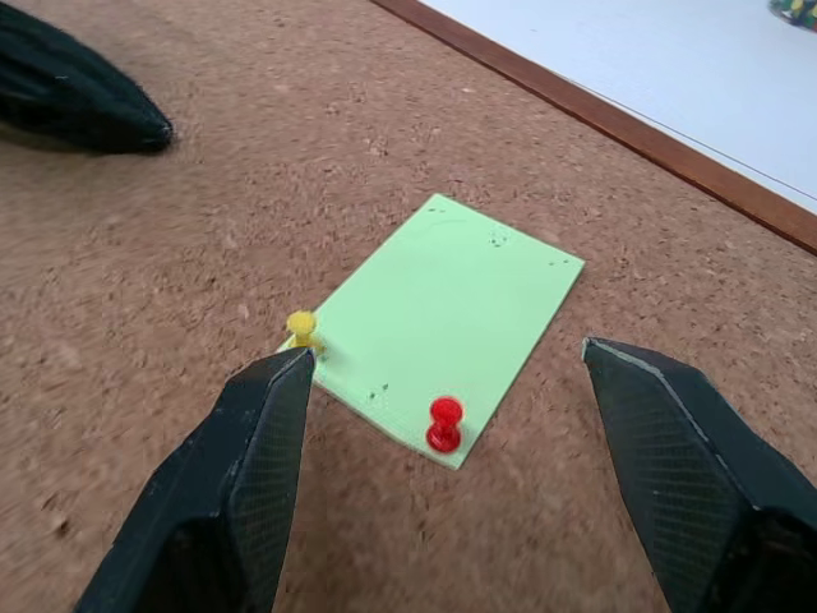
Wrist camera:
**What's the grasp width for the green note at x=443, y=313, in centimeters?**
5.1 centimeters.

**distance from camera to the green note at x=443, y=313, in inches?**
5.3 inches.

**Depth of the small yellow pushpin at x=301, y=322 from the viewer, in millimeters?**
115 millimeters.

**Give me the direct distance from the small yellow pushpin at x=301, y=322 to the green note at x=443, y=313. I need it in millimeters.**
39 millimeters.

